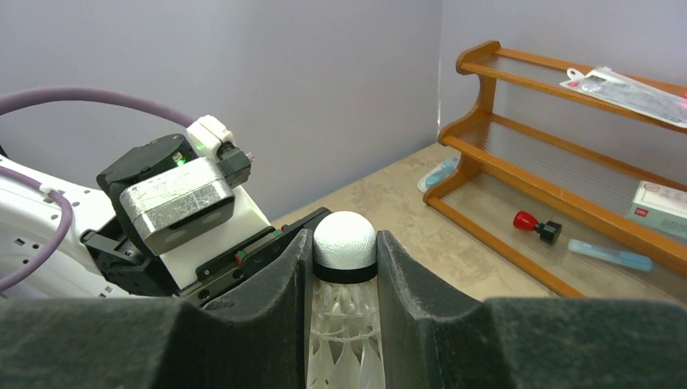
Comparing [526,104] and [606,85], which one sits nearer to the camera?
[606,85]

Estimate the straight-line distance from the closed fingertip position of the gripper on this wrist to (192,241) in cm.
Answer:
9.1

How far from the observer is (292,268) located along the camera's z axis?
9.8cm

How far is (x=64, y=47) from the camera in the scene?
51.4 centimetres

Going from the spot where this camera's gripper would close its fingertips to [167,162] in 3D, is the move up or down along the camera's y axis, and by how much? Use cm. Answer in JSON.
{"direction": "up", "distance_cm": 3.9}

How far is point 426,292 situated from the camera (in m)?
0.082

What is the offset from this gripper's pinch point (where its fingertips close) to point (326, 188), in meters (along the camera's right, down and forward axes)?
(-0.058, -0.045, 0.752)

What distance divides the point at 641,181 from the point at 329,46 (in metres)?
0.583

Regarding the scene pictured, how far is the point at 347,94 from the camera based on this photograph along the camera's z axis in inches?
31.33

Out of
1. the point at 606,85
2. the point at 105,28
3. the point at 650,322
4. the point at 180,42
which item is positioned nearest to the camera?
the point at 650,322

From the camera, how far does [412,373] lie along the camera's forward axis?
0.214 ft

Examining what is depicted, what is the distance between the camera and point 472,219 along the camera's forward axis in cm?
72.9

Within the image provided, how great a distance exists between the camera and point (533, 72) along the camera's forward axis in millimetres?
578

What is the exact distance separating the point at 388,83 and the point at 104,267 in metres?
0.708

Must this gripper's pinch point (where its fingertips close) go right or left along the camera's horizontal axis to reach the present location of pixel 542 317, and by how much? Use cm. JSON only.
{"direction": "right", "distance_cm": 2.0}

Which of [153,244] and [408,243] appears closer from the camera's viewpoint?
[153,244]

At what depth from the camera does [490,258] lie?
0.649m

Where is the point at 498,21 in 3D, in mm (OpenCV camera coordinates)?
(292, -351, 685)

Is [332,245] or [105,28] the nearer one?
[332,245]

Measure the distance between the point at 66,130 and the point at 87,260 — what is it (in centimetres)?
39.6

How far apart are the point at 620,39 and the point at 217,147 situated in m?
0.615

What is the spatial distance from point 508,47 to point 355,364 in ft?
2.381

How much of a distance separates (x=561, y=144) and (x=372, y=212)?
39.1 cm

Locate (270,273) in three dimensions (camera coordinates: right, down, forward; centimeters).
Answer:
(-2.2, 2.0, 9.6)

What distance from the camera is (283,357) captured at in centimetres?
6.9

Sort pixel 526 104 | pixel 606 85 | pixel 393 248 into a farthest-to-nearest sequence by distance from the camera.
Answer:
pixel 526 104 → pixel 606 85 → pixel 393 248

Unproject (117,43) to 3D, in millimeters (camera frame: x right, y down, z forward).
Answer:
(-362, -244, 542)
